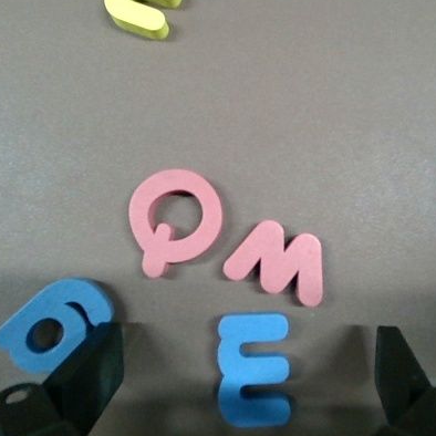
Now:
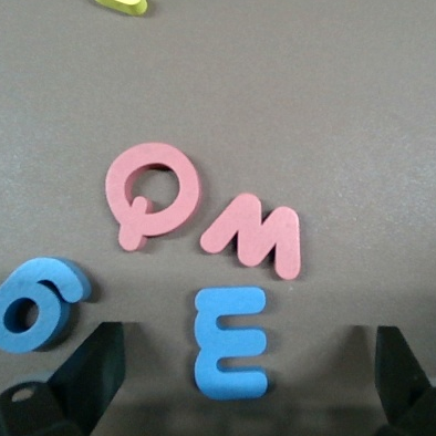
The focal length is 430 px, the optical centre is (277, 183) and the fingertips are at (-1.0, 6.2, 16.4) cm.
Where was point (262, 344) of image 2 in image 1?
[285, 371]
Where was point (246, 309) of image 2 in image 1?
[269, 336]
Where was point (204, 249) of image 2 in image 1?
[227, 276]
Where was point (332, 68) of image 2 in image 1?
[352, 92]
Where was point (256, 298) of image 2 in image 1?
[279, 325]
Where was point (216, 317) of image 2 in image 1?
[239, 344]
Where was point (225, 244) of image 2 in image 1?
[248, 271]
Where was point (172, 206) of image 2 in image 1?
[195, 233]
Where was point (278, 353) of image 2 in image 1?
[298, 377]
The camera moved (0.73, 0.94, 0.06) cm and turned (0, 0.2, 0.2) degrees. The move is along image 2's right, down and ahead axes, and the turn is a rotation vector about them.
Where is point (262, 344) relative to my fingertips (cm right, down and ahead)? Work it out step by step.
In image 1: (285, 371)
Lens distortion: small
With the camera's turn undone = (285, 371) rotated by (0, -0.2, -0.2) degrees = (284, 371)
Disparity in y = 371 − 344 = 27 px
Pixels from centre = 371 − 183 = 188 px
Depth = (focal length × move down − pixels from centre × move ahead) ÷ disparity = (430 × 0.94 − 188 × 0.06) ÷ 27 = (404.2 − 11.28) ÷ 27 = 392.92 ÷ 27 = 14.6 cm
Right of the camera = (x − centre x) × depth ÷ focal length = (262 − 277) × 14.6 ÷ 430 = -0.5 cm
Down from the camera = (y − centre y) × depth ÷ focal length = (344 − 183) × 14.6 ÷ 430 = 5.5 cm
From the fingertips = (right, down, depth) − fingertips = (-0.5, 5.5, 14.6) − (-1.0, 6.2, 16.4) = (0.5, -0.7, -1.8) cm
Would closing now pinch that exact spot? yes
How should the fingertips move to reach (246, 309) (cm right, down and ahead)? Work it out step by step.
In image 1: (269, 336)
Lens distortion: small
With the camera's turn undone = (269, 336) rotated by (0, -0.2, -0.2) degrees = (268, 336)
Disparity in y = 336 − 309 = 27 px
Pixels from centre = 336 − 183 = 153 px
Depth = (focal length × move down − pixels from centre × move ahead) ÷ disparity = (430 × 0.94 − 153 × 0.06) ÷ 27 = (404.2 − 9.18) ÷ 27 = 395.02 ÷ 27 = 14.6 cm
Right of the camera = (x − centre x) × depth ÷ focal length = (246 − 277) × 14.6 ÷ 430 = -1.1 cm
Down from the camera = (y − centre y) × depth ÷ focal length = (309 − 183) × 14.6 ÷ 430 = 4.3 cm
From the fingertips = (right, down, depth) − fingertips = (-1.1, 4.3, 14.6) − (-1.0, 6.2, 16.4) = (-0.1, -1.9, -1.8) cm
Would closing now pinch that exact spot? no
